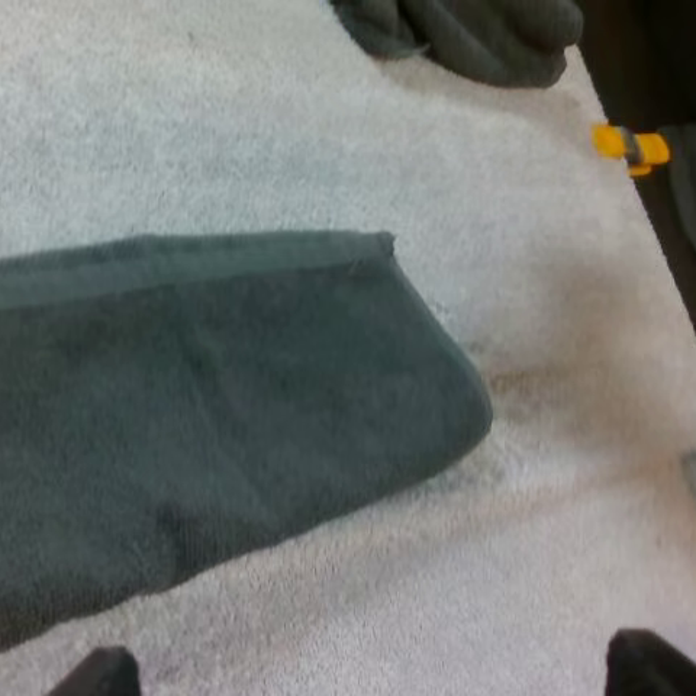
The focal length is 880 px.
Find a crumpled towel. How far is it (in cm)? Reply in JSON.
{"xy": [464, 29], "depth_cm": 57.2}
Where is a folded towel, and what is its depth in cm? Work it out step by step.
Location: (147, 421)
Edge pixels: (78, 249), (199, 572)
Size in pixels = √((199 - 78)² + (572 - 249)²) = 345 px
True size ≈ 13.8 cm
Depth = focal length · true size / size in pixels = 880 · 13.8 / 345 = 35.2 cm
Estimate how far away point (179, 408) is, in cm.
35.0
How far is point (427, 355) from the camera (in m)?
0.447
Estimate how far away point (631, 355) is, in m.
0.588
